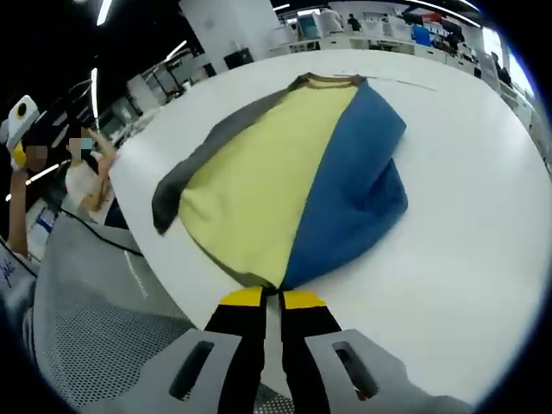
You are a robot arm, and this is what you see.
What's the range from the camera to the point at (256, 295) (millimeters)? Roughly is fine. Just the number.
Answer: 96
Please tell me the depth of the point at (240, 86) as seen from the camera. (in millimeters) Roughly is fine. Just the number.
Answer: 574
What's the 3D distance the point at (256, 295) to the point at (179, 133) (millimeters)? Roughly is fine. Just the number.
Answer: 537
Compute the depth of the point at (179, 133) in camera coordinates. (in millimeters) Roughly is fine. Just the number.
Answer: 469
